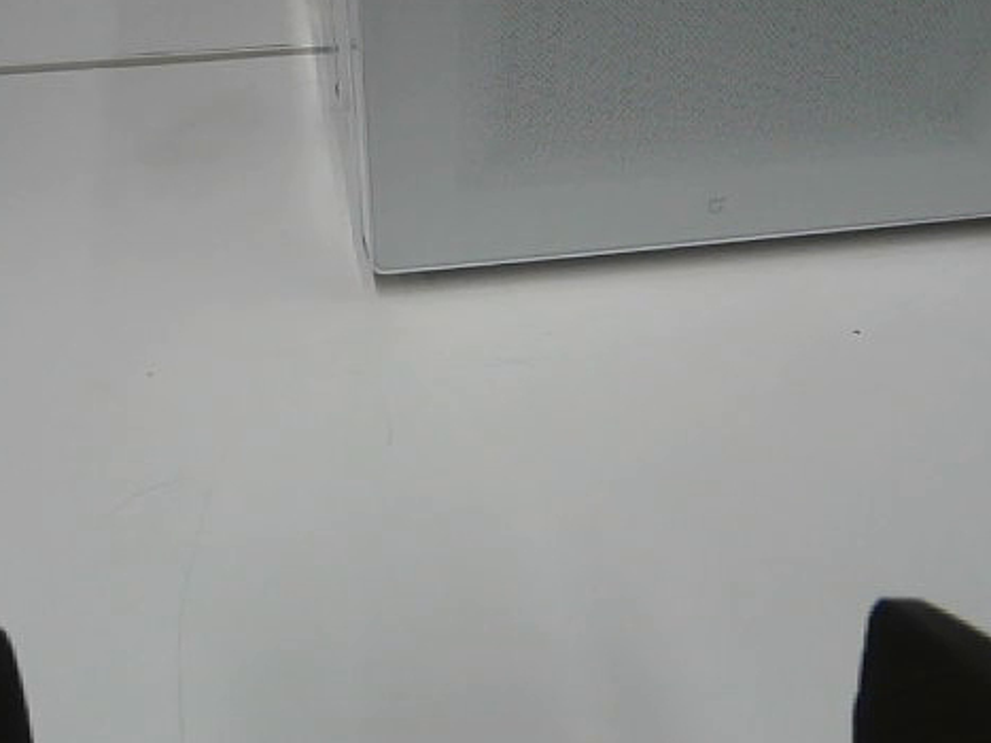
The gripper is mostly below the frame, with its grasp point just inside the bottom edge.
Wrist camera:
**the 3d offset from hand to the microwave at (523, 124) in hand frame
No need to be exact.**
Right by 4 centimeters, up by 4 centimeters and forward by 39 centimeters.

